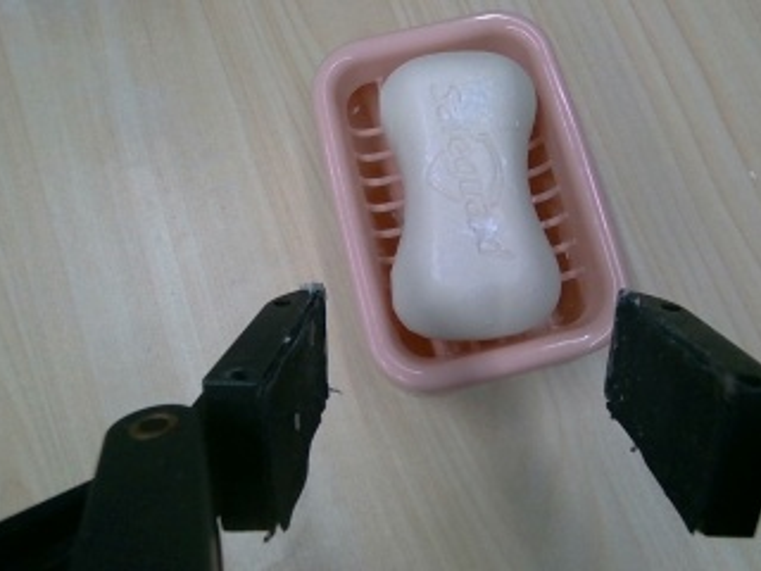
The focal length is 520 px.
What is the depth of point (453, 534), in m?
0.176
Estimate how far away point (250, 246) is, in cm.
19.6
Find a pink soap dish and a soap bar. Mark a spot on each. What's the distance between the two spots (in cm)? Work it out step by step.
Pink soap dish: at (426, 362), depth ≈ 15.4 cm
Soap bar: at (476, 284), depth ≈ 14.4 cm
Gap in the image plane ≈ 2.7 cm
Depth gap = 15.4 − 14.4 = 1.0 cm
Distance = √(gap in the image plane² + depth gap²) = √(2.7² + 1.0²) = 2.9 cm
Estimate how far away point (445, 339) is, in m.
0.154
